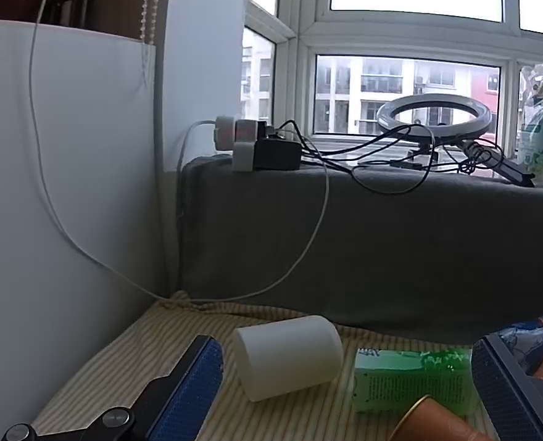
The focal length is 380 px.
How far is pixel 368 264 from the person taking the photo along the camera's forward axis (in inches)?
18.97

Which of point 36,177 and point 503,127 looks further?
point 503,127

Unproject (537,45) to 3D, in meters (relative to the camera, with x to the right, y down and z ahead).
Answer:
(0.832, -0.599, 0.926)

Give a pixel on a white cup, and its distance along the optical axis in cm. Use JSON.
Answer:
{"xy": [288, 362], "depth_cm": 33.2}

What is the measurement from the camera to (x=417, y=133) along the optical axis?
67.7cm

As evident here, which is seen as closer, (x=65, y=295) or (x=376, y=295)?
(x=65, y=295)

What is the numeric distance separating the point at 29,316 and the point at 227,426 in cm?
25.1

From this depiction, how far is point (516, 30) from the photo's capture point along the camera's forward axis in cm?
93.9

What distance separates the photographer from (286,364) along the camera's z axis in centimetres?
33.1

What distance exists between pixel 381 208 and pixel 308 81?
2.868ft

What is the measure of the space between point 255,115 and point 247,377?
3.032 feet

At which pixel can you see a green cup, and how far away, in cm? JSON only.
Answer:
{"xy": [413, 380], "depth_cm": 29.1}

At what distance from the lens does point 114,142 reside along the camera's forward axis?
1.608 feet

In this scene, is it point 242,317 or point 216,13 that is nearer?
point 242,317

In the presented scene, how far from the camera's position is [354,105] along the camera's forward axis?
1.234 metres

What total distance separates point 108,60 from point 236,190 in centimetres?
26.1

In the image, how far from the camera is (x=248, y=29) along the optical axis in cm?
97.1

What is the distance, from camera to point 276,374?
1.075 feet

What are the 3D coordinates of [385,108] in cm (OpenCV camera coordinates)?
(25.1, -25.6, 80.7)
